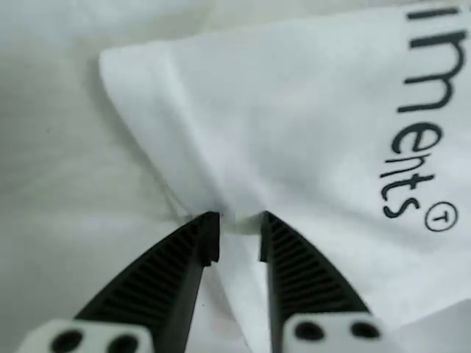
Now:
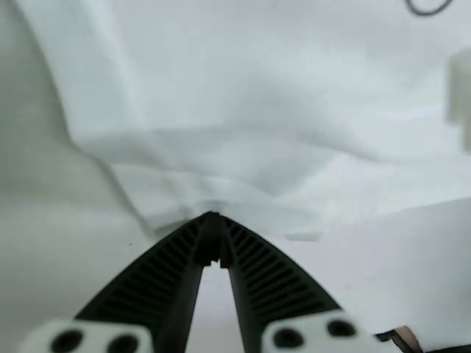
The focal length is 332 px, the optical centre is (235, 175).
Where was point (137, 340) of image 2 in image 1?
on the gripper
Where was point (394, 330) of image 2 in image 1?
out of view
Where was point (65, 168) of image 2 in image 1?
hidden
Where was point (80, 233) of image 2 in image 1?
hidden
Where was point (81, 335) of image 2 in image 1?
on the gripper
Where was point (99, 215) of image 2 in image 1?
hidden
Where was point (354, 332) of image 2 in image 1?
on the gripper
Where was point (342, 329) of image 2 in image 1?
on the gripper
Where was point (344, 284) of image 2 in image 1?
hidden
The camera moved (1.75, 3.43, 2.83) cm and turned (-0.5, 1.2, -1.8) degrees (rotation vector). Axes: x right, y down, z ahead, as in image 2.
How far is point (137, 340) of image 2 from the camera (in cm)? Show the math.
Same point in image 1: it moves with the camera, so can't triangulate
Estimated depth ≈ 7.2 cm
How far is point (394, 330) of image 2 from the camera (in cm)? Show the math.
Same point in image 1: out of view, so can't triangulate
Estimated depth ≈ 21.3 cm
